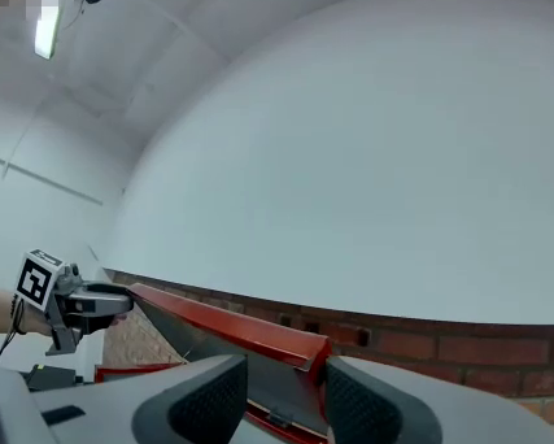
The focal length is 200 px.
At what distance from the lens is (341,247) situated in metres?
0.304

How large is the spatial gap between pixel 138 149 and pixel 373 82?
9.480ft

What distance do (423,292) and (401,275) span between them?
0.038m

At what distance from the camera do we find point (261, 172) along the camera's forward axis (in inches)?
20.37

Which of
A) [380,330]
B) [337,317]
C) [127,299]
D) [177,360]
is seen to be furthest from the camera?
[177,360]

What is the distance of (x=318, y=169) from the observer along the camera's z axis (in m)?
0.403

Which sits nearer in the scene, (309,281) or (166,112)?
(309,281)

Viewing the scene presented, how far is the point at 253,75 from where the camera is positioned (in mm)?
918

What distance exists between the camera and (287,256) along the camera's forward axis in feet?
1.181

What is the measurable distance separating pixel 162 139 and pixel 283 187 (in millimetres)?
1725

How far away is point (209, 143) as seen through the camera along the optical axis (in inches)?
32.96

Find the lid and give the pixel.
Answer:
(225,321)

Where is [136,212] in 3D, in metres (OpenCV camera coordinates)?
(-0.991, -0.094, 1.256)

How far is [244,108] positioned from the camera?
2.560 feet

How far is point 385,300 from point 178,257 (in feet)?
2.027

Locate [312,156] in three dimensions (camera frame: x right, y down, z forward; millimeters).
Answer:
(76, -148, 431)

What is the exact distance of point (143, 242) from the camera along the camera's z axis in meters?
0.927

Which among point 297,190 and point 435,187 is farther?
point 297,190
